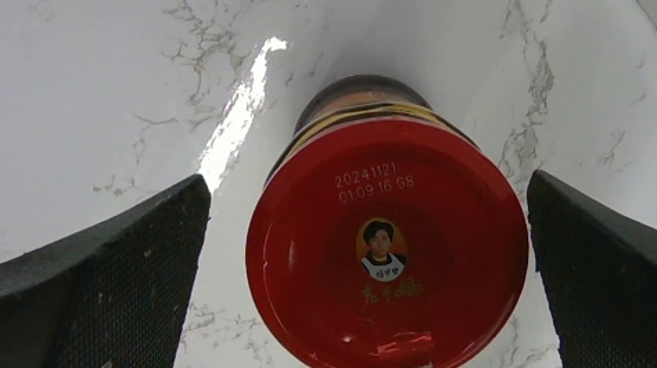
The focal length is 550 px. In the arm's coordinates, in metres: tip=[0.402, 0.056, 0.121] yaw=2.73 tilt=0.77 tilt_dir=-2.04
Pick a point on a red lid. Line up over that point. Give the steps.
Red lid: pixel (388, 310)
Where the gripper would land: (364, 185)
Error right in the image ≈ 0.004 m
Error up in the image ≈ -0.023 m
Image right, in the arm's axes = (cos(yaw), sin(yaw)) = (cos(2.73), sin(2.73)) = (-0.916, 0.400)
Image up, in the arm's axes = (-sin(yaw), cos(yaw)) = (-0.400, -0.916)
Move = error right × image right + error up × image up = 0.004 × (-0.916, 0.400) + (-0.023) × (-0.400, -0.916) = (0.006, 0.023) m
New position = tip + move = (0.402, 0.056) + (0.006, 0.023) = (0.408, 0.079) m
Length of the move = √(0.006² + 0.023²) = 0.024 m
Already lined up (within 0.02 m)? 0.024 ≥ 0.02, so no
